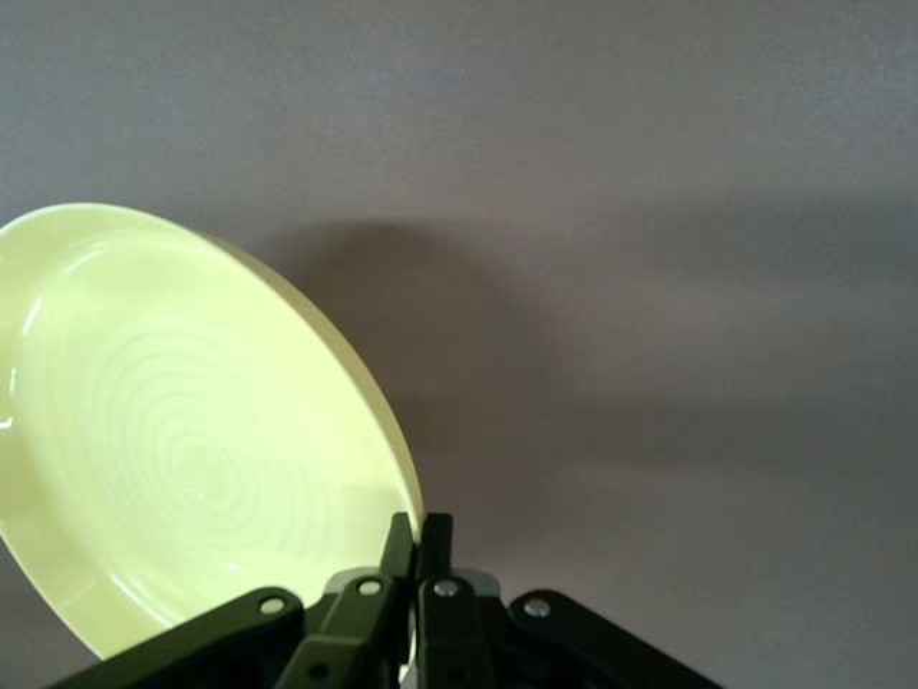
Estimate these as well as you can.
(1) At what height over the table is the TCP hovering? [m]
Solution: 0.109
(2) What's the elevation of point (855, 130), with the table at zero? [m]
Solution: 0.000
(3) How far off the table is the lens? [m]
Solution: 0.241
